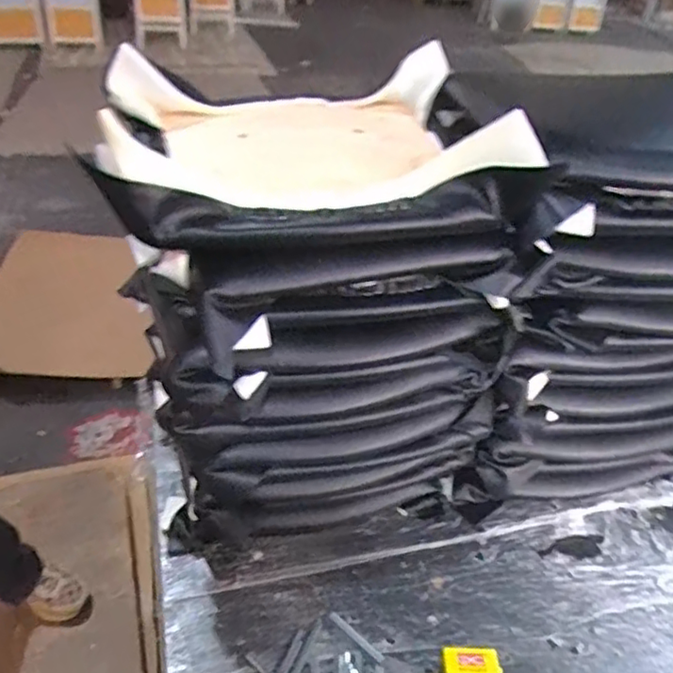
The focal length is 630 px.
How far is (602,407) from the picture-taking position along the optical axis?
1.084 metres

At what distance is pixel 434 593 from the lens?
1028 millimetres

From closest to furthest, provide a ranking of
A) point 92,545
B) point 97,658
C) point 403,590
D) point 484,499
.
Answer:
point 403,590 < point 484,499 < point 97,658 < point 92,545

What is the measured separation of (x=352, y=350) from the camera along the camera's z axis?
83.6cm

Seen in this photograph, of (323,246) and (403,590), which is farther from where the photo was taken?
(403,590)

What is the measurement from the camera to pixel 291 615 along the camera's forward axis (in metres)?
0.972

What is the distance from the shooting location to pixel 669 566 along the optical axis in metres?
1.090

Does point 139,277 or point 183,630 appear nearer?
point 183,630

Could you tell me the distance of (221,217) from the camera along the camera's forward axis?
68.7 centimetres

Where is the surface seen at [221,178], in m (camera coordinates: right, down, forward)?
(-0.149, -0.205, 0.814)

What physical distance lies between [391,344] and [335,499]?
359 millimetres

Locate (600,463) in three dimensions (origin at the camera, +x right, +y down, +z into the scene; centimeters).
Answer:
(50.0, 24.0, 118.5)

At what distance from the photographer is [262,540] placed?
106.5cm

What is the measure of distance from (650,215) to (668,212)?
0.078 feet

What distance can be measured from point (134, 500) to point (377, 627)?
983 mm

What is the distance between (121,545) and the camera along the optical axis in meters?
1.662

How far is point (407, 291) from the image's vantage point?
0.803m

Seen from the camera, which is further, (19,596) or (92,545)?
(92,545)

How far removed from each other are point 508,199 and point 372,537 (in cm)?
63.9

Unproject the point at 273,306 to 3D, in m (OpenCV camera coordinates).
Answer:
(-0.075, -0.035, 0.748)

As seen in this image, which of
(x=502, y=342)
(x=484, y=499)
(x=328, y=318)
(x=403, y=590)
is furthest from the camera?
(x=484, y=499)

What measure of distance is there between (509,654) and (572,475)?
37.5cm

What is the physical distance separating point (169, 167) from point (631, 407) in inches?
34.14
